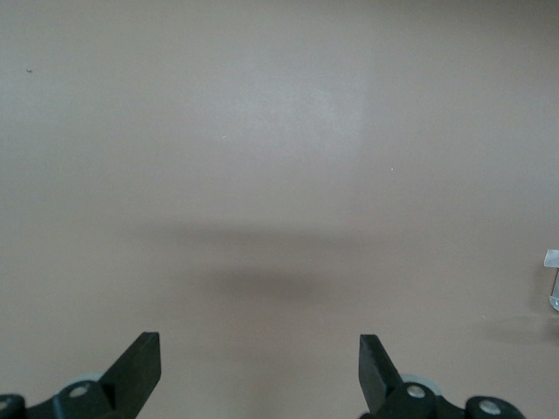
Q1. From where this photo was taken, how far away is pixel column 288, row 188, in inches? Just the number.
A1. 22

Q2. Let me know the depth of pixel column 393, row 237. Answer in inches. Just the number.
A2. 22

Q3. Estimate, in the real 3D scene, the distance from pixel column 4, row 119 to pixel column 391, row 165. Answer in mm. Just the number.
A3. 618

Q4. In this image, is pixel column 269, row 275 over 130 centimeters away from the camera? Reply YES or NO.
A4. NO

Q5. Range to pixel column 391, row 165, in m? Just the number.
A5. 0.55

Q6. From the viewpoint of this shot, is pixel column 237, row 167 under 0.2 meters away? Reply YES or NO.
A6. NO

